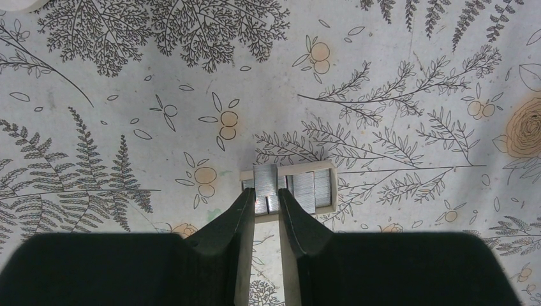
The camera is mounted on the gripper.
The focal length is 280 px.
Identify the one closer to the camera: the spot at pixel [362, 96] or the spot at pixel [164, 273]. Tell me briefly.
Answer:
The spot at pixel [164, 273], I think.
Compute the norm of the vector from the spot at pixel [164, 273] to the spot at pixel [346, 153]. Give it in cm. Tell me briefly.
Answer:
Around 15.0 centimeters.
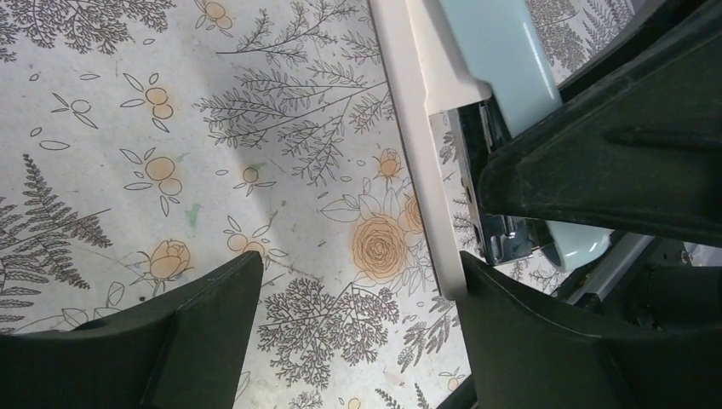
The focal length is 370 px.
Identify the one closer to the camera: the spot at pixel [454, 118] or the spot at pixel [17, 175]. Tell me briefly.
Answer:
The spot at pixel [454, 118], I think.
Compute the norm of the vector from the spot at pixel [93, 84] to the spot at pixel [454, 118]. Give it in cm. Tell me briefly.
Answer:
Around 16.5 centimeters.
